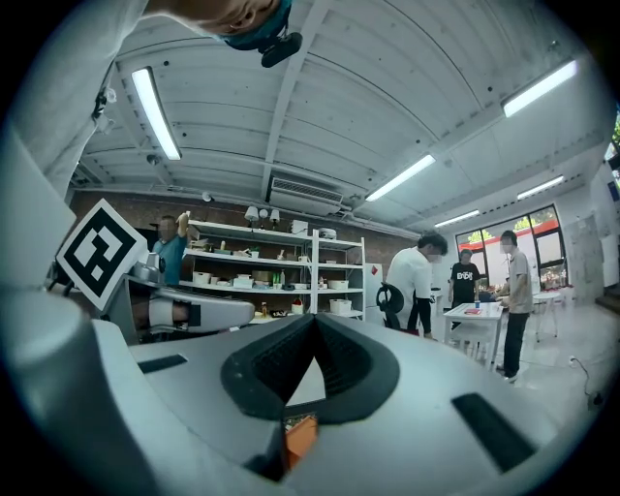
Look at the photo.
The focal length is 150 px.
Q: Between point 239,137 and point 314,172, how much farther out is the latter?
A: around 0.73 m
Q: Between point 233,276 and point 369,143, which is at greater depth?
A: point 233,276
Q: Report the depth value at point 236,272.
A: around 2.36 m
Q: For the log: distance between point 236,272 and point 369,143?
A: around 2.88 m
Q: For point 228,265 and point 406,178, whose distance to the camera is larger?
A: point 228,265
